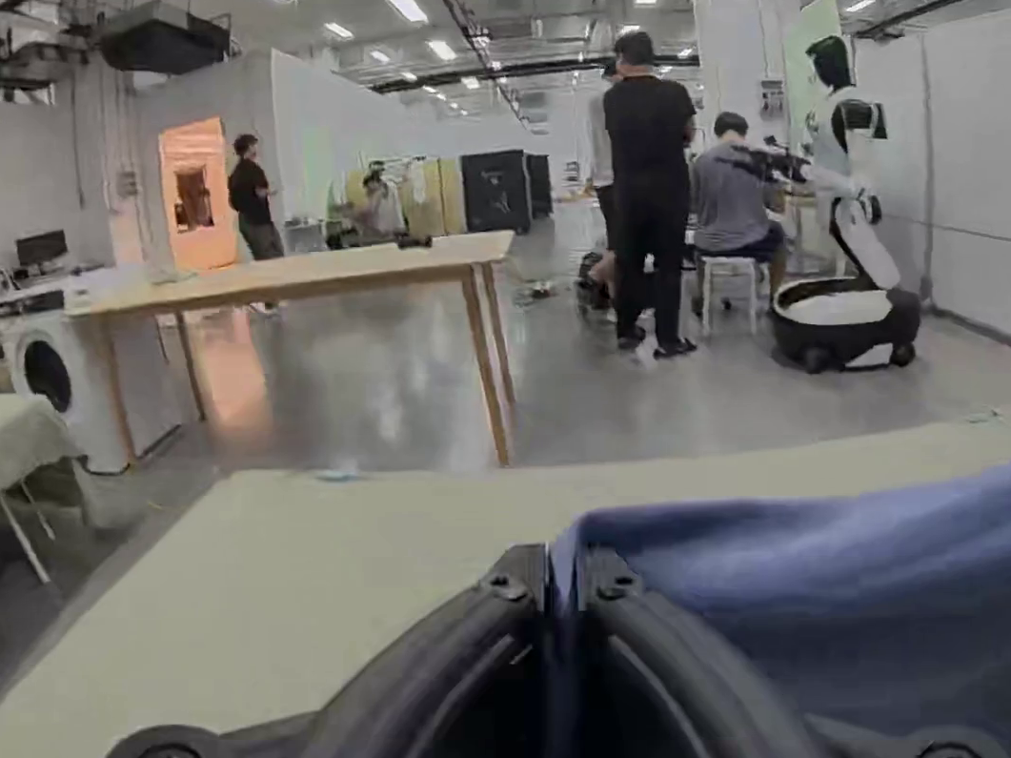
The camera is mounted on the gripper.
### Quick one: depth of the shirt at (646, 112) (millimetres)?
2509 mm

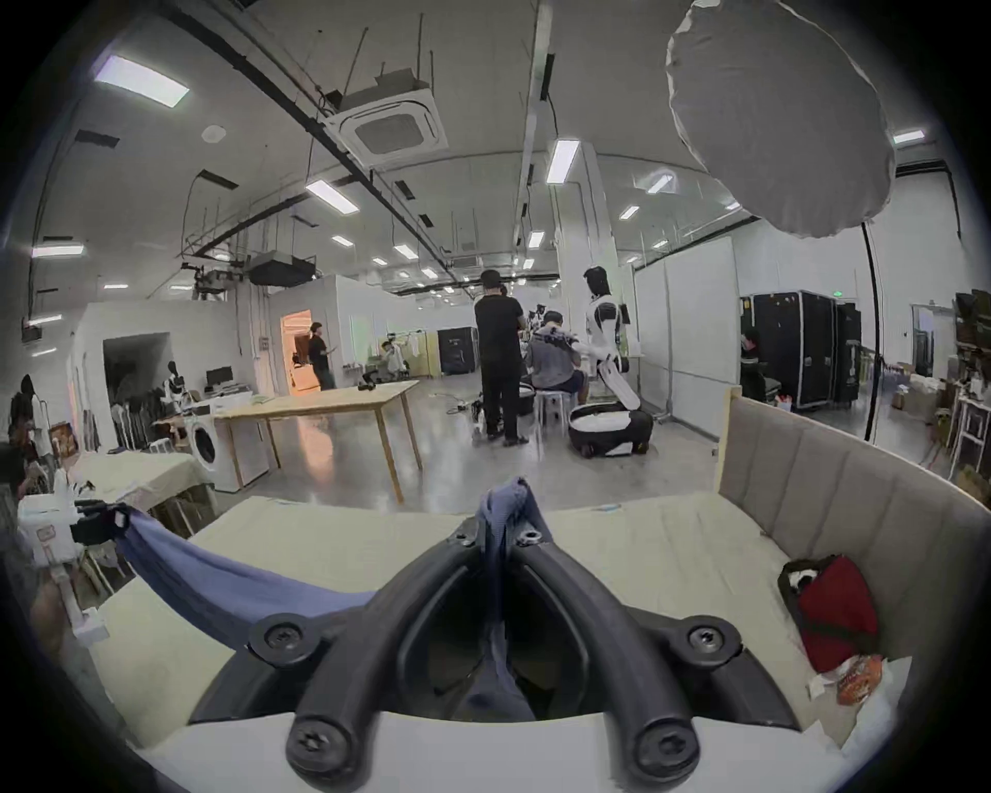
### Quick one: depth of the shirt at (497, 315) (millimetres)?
2655 mm

